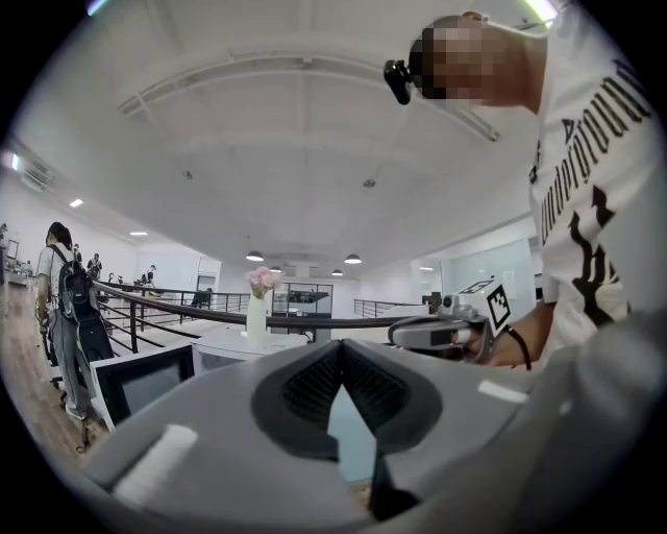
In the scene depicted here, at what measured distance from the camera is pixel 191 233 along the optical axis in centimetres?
343.1

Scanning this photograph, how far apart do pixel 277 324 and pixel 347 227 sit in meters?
4.17

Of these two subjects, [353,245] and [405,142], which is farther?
[353,245]

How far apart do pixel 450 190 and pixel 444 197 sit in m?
0.19

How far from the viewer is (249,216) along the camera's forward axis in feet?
13.92

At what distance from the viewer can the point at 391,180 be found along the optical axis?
295.2 cm

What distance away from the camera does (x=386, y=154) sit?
2367 mm

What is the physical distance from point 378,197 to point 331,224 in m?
1.71

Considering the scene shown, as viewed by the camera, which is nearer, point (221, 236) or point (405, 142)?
point (405, 142)

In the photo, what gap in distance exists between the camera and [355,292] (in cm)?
819.4

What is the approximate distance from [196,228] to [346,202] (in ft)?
13.94

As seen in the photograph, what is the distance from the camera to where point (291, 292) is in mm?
8294

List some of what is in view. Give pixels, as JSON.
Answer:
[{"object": "door", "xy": [141, 383]}]

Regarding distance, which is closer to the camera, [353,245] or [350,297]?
[353,245]

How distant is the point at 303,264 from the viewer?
7.46 m

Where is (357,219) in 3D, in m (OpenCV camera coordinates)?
(0.710, -1.330, 4.402)

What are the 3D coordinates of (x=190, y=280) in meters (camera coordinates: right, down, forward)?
(-5.645, 0.574, 4.921)

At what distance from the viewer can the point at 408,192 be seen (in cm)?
322.5
